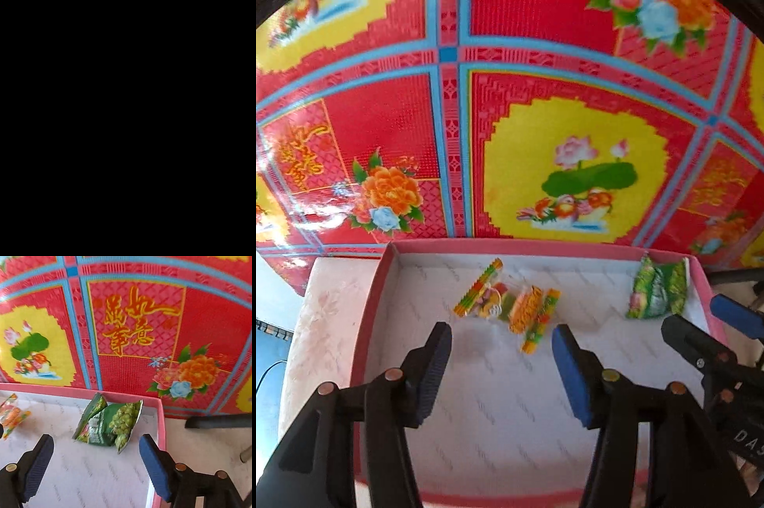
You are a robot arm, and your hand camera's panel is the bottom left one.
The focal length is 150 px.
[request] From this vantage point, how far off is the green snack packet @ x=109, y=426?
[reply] ~14.4 cm
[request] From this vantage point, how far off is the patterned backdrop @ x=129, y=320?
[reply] ~10.8 cm
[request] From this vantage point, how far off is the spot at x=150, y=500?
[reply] ~11.3 cm
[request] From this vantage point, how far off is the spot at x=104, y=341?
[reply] ~12.3 cm
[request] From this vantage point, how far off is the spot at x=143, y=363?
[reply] ~13.5 cm
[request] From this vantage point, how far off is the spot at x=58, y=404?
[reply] ~18.7 cm
